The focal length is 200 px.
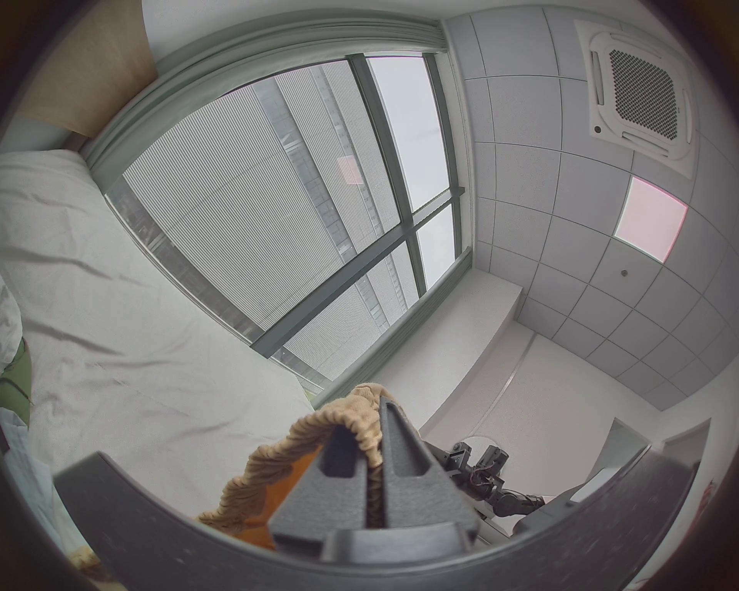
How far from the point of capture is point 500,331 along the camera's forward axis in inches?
86.69

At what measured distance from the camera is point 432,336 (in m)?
2.24

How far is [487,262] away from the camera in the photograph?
2408 mm

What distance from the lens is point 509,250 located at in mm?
2010

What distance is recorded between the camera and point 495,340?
2187 millimetres

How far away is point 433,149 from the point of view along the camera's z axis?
1.64 metres

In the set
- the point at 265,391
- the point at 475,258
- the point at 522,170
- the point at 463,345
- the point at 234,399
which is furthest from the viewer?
the point at 475,258

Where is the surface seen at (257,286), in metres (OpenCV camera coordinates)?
(-0.734, -0.061, 1.214)

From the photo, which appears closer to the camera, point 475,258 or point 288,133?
point 288,133

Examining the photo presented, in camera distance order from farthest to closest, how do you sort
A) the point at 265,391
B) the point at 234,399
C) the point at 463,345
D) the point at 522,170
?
1. the point at 463,345
2. the point at 522,170
3. the point at 265,391
4. the point at 234,399

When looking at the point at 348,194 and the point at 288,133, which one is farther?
the point at 348,194

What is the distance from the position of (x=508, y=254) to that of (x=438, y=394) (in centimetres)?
179.7

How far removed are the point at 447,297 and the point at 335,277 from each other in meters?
1.62

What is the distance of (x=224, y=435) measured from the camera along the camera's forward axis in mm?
427

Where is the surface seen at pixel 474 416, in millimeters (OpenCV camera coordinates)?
(1336, 1528, 2095)

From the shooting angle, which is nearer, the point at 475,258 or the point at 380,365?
the point at 380,365

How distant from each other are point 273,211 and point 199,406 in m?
1.07

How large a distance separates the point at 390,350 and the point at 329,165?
1820mm

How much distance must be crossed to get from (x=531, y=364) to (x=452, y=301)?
1.49 meters

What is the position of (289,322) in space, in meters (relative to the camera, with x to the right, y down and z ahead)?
(-0.581, 0.196, 1.400)

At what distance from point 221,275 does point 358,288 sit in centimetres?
104.1

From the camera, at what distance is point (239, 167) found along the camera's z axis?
85.1 cm

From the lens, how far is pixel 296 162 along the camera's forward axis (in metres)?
1.04
